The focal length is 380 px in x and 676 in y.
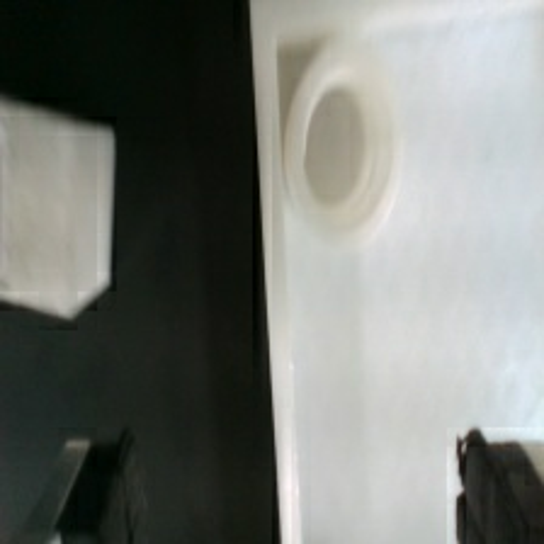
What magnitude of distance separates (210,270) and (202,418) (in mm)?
32

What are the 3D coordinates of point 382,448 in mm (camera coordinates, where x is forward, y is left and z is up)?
(148, -41, -39)

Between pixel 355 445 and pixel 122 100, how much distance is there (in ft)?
0.36

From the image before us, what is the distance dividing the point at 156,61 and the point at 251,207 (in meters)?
0.04

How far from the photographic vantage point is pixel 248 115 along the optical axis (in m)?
0.14

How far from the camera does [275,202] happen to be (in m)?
0.14

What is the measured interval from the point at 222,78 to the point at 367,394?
0.277ft

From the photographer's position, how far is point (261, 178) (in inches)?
5.38

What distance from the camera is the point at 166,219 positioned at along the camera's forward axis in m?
0.14

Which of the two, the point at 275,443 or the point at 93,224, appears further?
the point at 275,443

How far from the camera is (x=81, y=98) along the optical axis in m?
0.13

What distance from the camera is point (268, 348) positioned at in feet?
0.47

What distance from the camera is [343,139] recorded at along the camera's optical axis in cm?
13.6

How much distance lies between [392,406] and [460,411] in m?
0.03

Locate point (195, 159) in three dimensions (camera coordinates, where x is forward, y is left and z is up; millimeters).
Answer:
(136, 28, 22)

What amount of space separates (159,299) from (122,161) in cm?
3.0

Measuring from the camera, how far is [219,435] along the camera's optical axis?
145 mm

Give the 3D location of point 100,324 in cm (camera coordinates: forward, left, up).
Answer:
(14.0, 6.4, -1.2)

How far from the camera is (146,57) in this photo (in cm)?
13.2

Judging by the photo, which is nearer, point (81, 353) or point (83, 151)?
point (83, 151)
